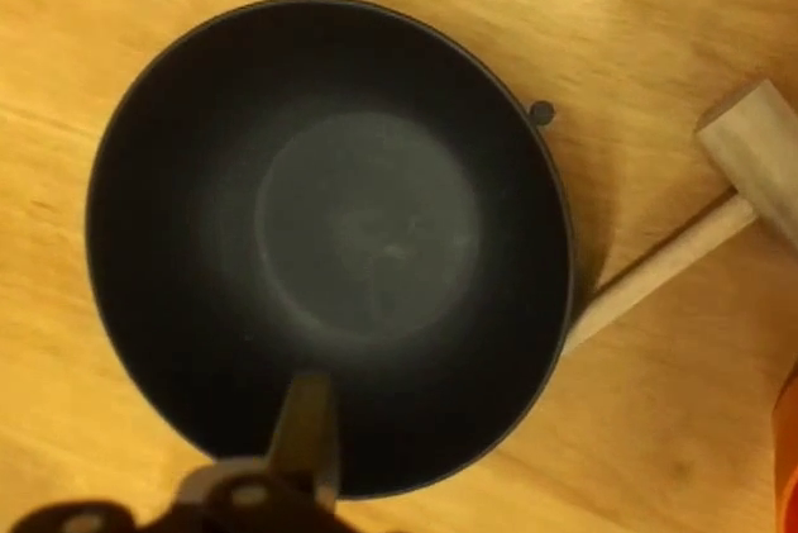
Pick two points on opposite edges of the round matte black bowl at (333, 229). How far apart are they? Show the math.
Real span ~ 17.1 cm
Edge pixels: (94, 171), (568, 312)
Span in the image = sqrt((568 - 94)**2 + (312 - 171)**2) = 495 px
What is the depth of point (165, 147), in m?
0.338
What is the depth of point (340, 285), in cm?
38.3
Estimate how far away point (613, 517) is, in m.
0.389
